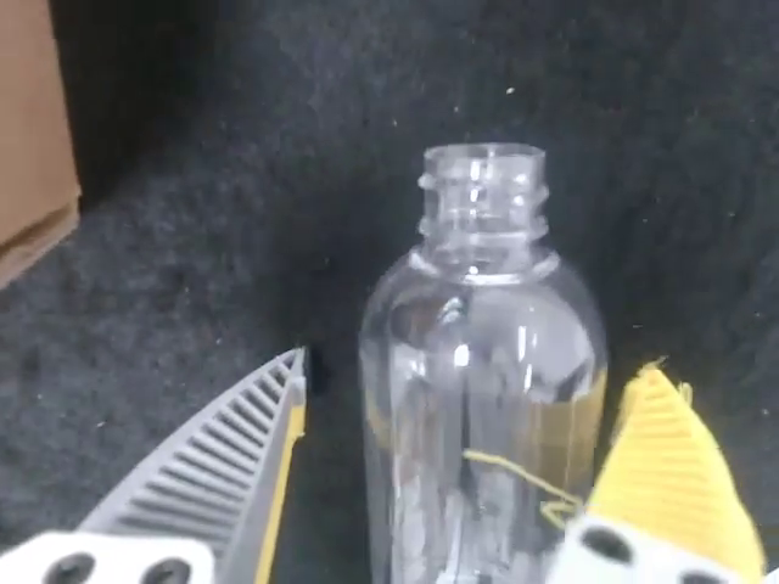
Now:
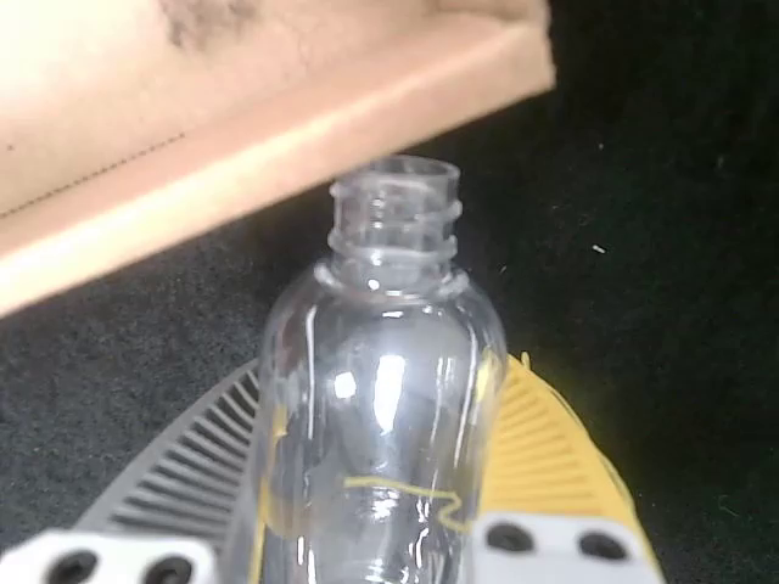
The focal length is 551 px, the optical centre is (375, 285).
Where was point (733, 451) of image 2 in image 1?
out of view
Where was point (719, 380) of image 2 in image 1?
out of view
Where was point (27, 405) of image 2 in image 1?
out of view
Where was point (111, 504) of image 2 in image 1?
moved
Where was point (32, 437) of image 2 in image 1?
out of view
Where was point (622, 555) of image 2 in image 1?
on the gripper
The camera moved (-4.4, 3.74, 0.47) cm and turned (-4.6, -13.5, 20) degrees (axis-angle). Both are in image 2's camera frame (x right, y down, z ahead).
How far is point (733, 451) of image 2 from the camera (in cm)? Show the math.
Match in image 1: out of view, so can't triangulate
Depth: about 14.4 cm
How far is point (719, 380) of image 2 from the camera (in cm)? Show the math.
Match in image 1: out of view, so can't triangulate
Depth: about 13.6 cm
